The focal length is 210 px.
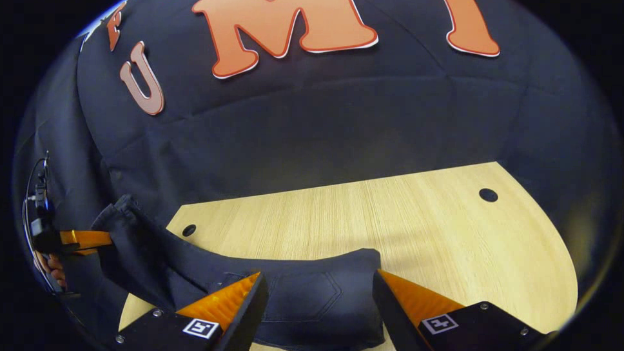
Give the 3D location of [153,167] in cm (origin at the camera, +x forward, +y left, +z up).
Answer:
(63.5, 62.3, 4.9)

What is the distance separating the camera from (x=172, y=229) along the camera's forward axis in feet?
1.862

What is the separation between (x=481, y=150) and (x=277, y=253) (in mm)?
618

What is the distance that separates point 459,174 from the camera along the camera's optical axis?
477mm

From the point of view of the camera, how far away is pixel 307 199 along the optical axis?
1.771 ft

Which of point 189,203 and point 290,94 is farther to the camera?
point 189,203

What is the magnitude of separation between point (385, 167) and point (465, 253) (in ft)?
1.039

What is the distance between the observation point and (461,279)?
232mm

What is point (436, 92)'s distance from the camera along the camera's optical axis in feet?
1.169

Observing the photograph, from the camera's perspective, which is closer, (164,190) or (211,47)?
(211,47)

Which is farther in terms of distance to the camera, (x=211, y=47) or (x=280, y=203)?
(x=280, y=203)

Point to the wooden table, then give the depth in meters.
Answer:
(416,222), 0.380 meters

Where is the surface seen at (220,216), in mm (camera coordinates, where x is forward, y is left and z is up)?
(565, 276, -135)

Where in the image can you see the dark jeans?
(312, 304)

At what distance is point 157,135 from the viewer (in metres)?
0.539

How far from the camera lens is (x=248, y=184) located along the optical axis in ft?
2.013

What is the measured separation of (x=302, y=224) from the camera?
45.7 cm

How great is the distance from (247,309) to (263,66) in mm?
451

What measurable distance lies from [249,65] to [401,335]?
1.658ft
